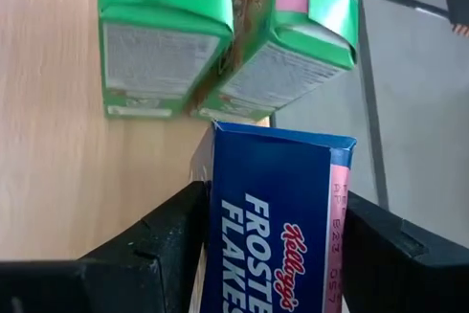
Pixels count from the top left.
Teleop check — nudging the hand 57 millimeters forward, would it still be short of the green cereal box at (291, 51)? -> no
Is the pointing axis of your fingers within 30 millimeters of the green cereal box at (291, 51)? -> no
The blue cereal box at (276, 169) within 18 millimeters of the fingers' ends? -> no
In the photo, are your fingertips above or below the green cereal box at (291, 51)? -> below
